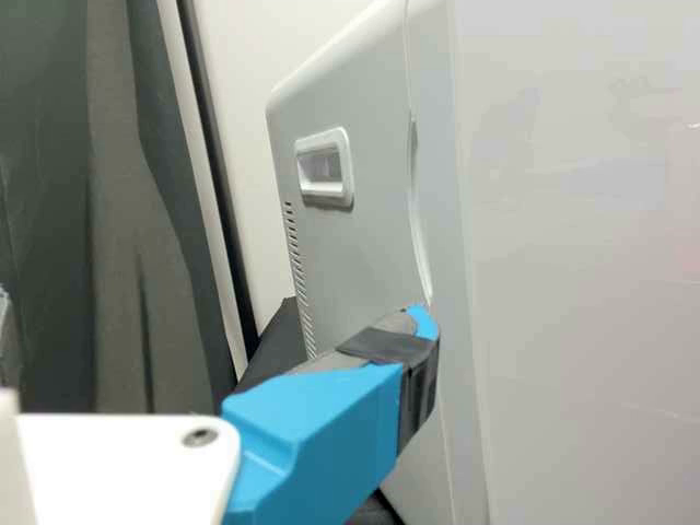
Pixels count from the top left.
(1) What's the camera's distance to the spot at pixel (243, 141)? Tell me briefly.
Solution: Estimated at 87.4 cm.
(2) How far back from the lens is the spot at pixel (220, 176)? Answer in a sentence.
Solution: That's 87.5 cm.
(3) How far into the scene is the spot at pixel (142, 19), counting from the camera? Answer in a sentence.
Solution: That's 75.5 cm.
(4) how far apart the spot at pixel (35, 143) and the spot at pixel (154, 88)
Tell me briefly.
Solution: Roughly 19.1 cm.
(5) Order the spot at pixel (35, 143) and the spot at pixel (269, 267) by distance to the camera: which is closest? Tell me briefly.
Solution: Looks like the spot at pixel (35, 143).
(6) From the viewpoint of this shot, is the spot at pixel (154, 88) under 200 cm away?
Solution: Yes.
(7) Distance, the spot at pixel (130, 228) to the spot at pixel (142, 19)? Tell me briefly.
Solution: roughly 31.8 cm
(8) What's the straight distance from the spot at pixel (243, 141) over to the spot at pixel (269, 267)? Tell me briefly.
Solution: approx 23.2 cm
